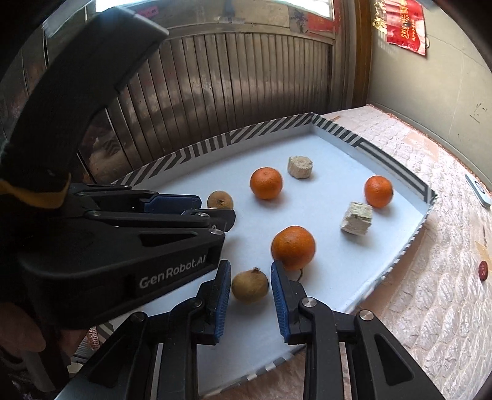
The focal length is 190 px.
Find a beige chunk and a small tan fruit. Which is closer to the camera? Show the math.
Beige chunk: pixel (299, 167), depth: about 19.5 cm
Small tan fruit: pixel (250, 285), depth: about 10.6 cm
Depths: 10.6 < 19.5
Closer: small tan fruit
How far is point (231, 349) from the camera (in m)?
0.103
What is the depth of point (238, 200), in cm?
19.0
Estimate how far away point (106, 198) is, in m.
0.098
